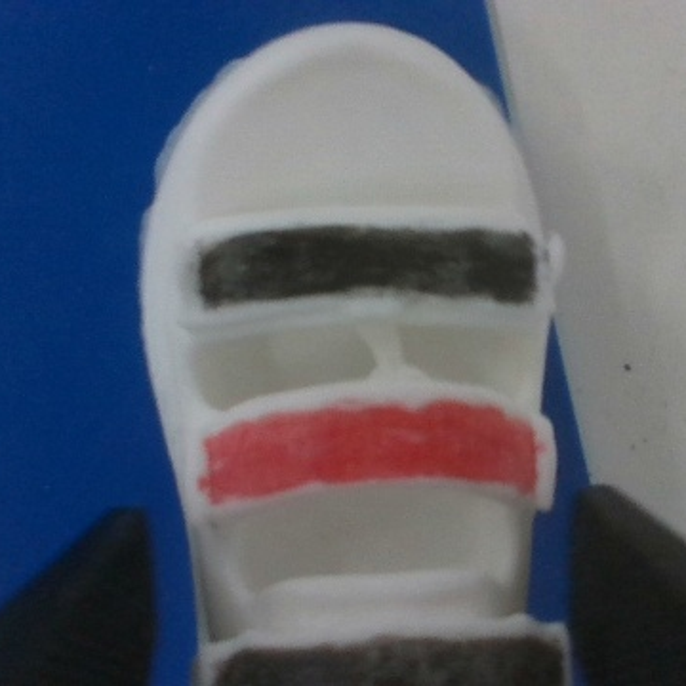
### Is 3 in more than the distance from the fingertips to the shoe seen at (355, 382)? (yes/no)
Yes.

